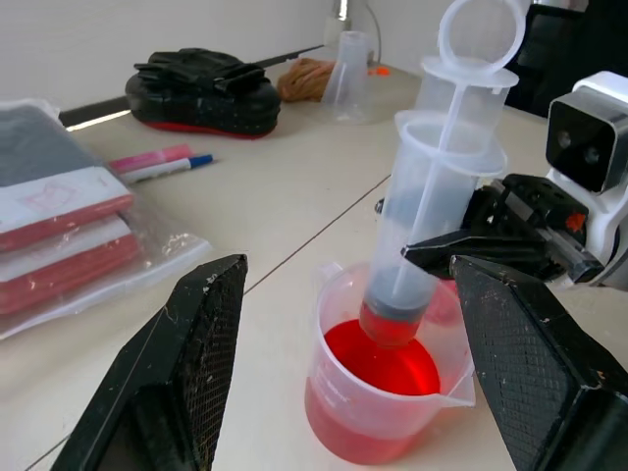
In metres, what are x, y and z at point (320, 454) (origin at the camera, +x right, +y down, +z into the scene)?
(0.004, 0.145, 0.255)

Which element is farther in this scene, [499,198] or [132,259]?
[132,259]

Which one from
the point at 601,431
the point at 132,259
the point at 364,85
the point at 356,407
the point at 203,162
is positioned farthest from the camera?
the point at 364,85

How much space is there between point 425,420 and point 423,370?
0.045 metres

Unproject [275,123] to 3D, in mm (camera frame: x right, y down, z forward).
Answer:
(-58, -171, 584)

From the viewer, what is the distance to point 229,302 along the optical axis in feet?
0.285

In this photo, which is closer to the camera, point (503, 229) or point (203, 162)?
point (503, 229)

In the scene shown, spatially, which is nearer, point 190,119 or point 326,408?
point 326,408

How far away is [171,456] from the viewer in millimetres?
62

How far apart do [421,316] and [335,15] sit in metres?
0.777

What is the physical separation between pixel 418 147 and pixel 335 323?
147 mm

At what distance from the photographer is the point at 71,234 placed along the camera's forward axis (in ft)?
1.017

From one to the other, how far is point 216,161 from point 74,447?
48.3 cm

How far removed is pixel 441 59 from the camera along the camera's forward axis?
152mm

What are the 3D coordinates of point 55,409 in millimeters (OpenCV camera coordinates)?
(-174, 117, 259)

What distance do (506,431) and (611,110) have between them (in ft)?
0.536

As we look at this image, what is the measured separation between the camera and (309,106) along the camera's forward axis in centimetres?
66.7

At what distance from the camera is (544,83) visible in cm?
76.2

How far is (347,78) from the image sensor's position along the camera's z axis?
23.72 inches

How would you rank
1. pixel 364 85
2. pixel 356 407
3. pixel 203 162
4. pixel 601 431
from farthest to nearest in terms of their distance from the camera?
pixel 364 85 > pixel 203 162 > pixel 356 407 > pixel 601 431

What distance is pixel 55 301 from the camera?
0.306 metres

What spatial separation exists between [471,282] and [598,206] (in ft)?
0.476

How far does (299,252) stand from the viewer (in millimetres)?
398
